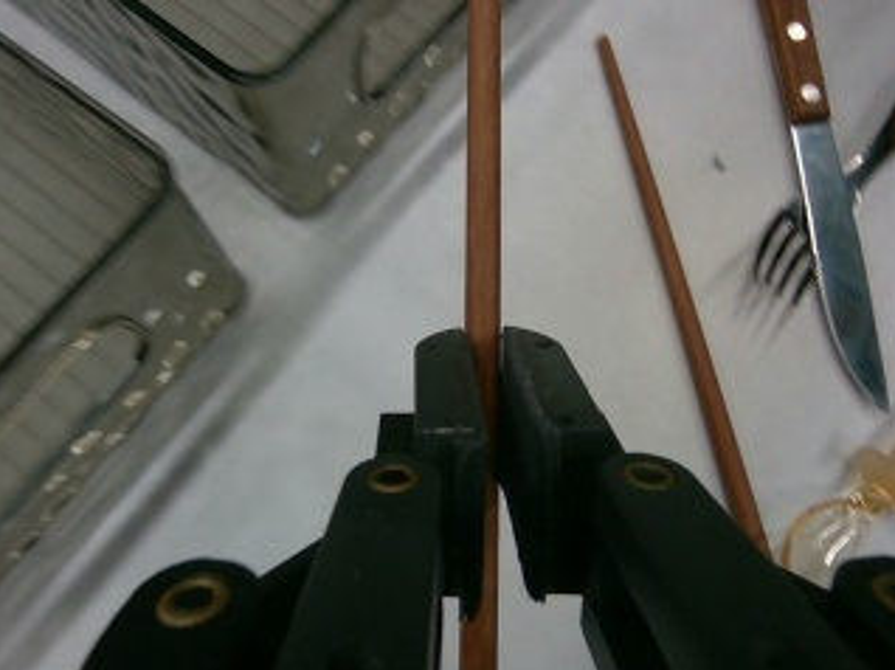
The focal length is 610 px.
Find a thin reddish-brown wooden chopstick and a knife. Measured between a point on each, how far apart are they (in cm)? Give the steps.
Thin reddish-brown wooden chopstick: pixel (707, 401), depth: about 20.3 cm
Knife: pixel (828, 195), depth: about 21.8 cm
Difference across the image: about 8.8 cm
Depth difference = 21.8 - 20.3 = 1.5 cm
Straight-line distance = sqrt(difference across the image^2 + depth difference^2) = sqrt(8.8^2 + 1.5^2) = 8.9 cm
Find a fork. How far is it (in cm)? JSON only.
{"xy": [783, 249], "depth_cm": 21.8}
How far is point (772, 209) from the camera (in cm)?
22.4
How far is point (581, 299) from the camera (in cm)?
21.3
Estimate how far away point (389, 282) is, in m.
0.21
